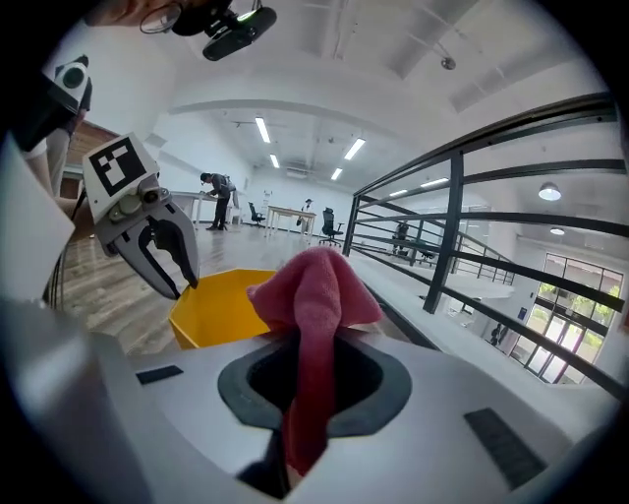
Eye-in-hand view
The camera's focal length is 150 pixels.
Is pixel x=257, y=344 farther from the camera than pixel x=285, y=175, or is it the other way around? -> pixel x=285, y=175
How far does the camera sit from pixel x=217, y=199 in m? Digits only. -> 2.80
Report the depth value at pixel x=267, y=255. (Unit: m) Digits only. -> 1.63
